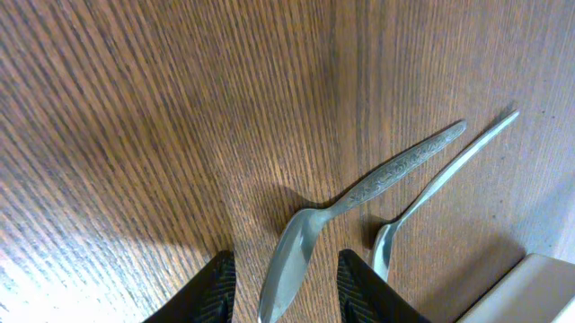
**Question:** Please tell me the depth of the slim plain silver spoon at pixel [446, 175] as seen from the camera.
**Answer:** 154 mm

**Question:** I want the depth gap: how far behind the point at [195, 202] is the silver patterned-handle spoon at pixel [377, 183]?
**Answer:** 37 mm

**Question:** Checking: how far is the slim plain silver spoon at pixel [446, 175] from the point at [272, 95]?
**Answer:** 114 mm

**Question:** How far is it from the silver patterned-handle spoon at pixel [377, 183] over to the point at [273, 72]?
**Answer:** 68 mm

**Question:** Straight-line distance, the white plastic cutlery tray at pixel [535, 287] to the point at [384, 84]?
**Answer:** 249 mm

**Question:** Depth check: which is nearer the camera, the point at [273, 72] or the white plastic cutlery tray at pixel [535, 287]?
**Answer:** The point at [273, 72]

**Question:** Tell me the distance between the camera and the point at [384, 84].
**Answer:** 110 mm

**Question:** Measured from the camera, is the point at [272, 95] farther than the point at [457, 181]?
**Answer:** No

